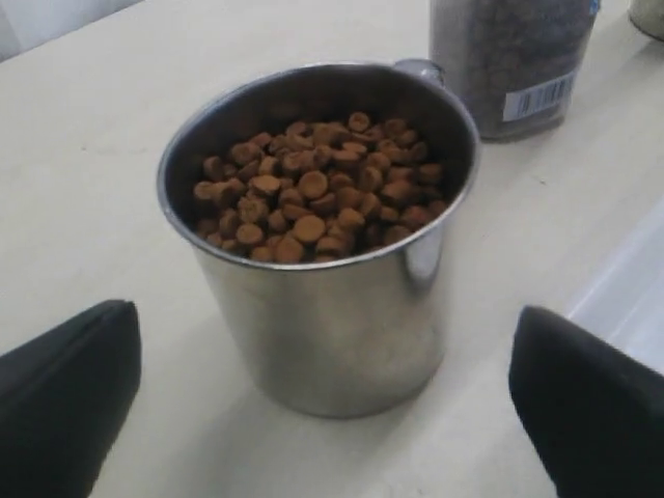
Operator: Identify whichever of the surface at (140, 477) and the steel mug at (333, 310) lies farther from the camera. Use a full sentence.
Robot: Ranking the surface at (140, 477) and the steel mug at (333, 310) by depth, the farther comes out as the surface at (140, 477).
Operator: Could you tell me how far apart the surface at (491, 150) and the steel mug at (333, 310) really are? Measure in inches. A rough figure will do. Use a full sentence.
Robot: The 3D distance between the surface at (491, 150) and the steel mug at (333, 310) comes to 6 inches.
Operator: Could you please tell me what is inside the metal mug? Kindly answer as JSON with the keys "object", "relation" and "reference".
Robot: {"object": "small brown pellets", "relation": "in", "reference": "metal mug"}
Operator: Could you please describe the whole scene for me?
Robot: A shiny metal mug filled with small brown pellets stands on a pale tabletop. Behind it is a container or bag with a barcode label, and part of another object shows at the top right corner. Two dark gripper fingers reach in from the lower left and right edges.
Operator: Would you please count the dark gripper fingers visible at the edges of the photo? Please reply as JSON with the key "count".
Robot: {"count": 2}
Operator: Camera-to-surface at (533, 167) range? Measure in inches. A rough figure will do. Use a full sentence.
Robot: The distance from the camera to the surface at (533, 167) is 9 inches.
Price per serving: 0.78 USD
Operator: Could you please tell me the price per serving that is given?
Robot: The price per serving is 0.78 USD.
